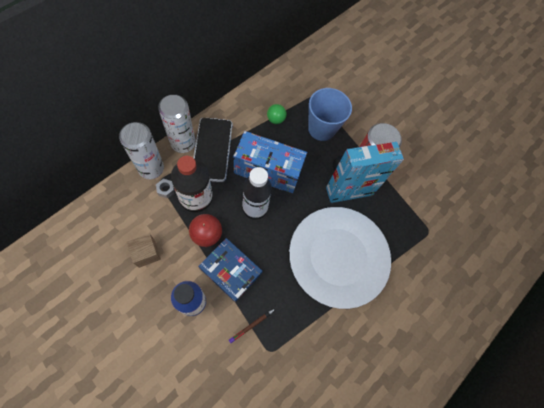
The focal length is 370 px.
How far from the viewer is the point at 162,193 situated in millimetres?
731

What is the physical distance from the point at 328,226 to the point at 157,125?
0.71 meters

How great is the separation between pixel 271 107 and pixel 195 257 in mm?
355

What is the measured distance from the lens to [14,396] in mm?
602

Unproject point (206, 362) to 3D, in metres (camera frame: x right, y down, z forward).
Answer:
(-0.113, 0.276, 0.644)

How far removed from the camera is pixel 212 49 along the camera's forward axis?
1099 mm

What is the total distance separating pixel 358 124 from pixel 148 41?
0.55 m

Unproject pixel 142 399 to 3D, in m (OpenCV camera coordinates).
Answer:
(-0.216, 0.325, 0.616)

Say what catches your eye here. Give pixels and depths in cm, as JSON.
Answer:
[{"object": "plate", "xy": [340, 257], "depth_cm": 72.5}, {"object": "cup", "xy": [328, 111], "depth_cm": 82.4}, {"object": "nut", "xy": [165, 184], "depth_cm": 74.7}, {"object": "pen", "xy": [250, 326], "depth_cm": 66.2}]

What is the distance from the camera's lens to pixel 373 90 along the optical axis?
2.919 feet

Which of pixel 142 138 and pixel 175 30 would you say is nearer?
pixel 142 138

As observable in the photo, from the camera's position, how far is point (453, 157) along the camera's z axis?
33.01 inches

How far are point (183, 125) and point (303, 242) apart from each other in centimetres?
32.2

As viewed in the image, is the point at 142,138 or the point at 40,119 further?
the point at 40,119

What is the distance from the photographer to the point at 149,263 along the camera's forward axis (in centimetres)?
69.6

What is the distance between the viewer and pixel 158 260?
2.298 ft

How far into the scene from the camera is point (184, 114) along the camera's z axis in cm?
67.1

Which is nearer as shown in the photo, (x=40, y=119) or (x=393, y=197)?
(x=393, y=197)
